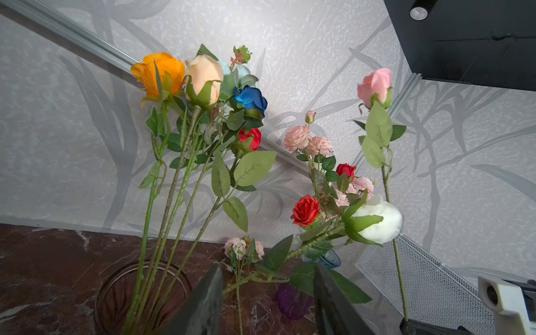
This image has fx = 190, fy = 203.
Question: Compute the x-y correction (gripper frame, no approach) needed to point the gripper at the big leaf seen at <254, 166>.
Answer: left by 1.6 cm, down by 3.7 cm

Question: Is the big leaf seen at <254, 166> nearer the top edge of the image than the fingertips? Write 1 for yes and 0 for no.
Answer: 1

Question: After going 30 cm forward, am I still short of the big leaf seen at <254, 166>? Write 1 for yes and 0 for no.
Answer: 0

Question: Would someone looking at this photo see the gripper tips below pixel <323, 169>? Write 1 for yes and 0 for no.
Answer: 1

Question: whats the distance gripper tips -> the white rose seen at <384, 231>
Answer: ~17.2 cm

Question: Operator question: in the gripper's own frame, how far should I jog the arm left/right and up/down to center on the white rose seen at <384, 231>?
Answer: right by 13.1 cm, down by 6.3 cm

